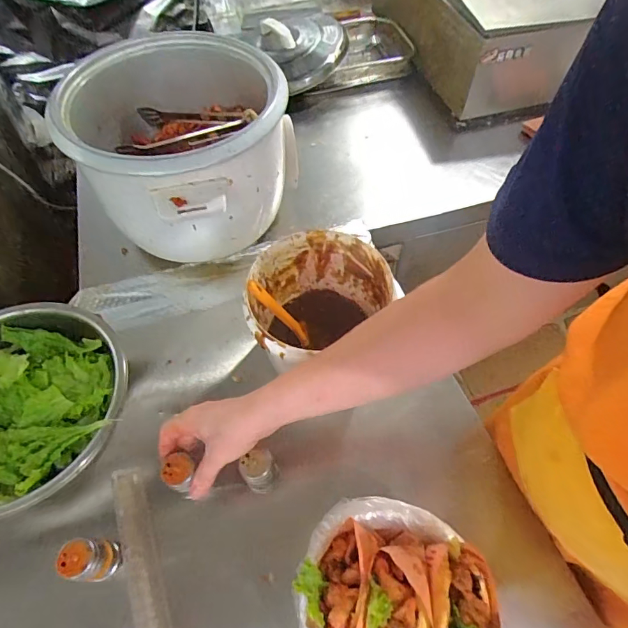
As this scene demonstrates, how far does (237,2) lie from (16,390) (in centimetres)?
112.6

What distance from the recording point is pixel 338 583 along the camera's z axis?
399mm

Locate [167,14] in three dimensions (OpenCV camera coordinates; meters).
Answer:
(-0.378, -0.771, 1.126)

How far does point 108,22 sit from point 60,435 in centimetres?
108.0

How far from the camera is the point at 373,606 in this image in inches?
14.23

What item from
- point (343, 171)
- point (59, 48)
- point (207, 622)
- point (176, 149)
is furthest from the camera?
point (59, 48)

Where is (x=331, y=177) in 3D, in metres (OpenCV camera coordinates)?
(0.034, -0.266, 0.853)

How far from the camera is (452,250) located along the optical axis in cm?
92.5

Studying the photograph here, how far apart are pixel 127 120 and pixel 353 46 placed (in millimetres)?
649

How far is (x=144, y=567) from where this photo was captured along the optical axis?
511 millimetres

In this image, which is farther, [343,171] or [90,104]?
[343,171]

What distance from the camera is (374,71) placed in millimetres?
991

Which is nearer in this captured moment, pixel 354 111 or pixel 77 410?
pixel 77 410

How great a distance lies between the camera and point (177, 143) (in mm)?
655

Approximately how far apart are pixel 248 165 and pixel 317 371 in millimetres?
324

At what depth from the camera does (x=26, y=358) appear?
0.567 m

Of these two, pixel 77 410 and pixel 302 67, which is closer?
pixel 77 410

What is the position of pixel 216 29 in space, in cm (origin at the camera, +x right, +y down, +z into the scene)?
(-26.6, -77.1, 118.3)

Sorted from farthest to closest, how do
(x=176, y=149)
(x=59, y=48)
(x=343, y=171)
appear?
(x=59, y=48) > (x=343, y=171) > (x=176, y=149)

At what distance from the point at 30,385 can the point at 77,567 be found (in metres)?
0.241

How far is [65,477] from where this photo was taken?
486 mm

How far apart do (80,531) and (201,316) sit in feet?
1.107

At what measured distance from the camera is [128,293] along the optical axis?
0.715 metres
